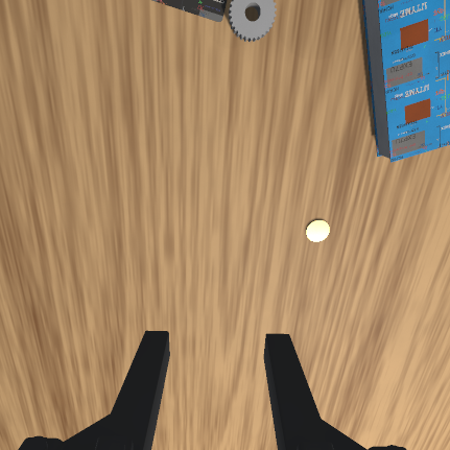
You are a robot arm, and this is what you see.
Query: How far away from the fingertips is the coin?
A) 276 mm B) 192 mm C) 395 mm D) 134 mm
Result: A
Query: Which direction, left or right, aligns the end effector with the gear?
A) right B) left
Result: A
Query: Measure how far the point at 155,105 is from the gripper's fingertips.
A) 1261 mm B) 440 mm C) 260 mm D) 745 mm
Result: C
